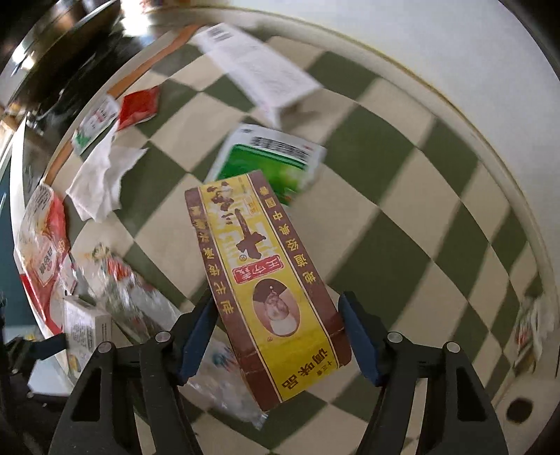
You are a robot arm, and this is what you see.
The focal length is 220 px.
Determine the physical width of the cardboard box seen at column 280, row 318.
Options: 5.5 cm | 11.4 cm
5.5 cm
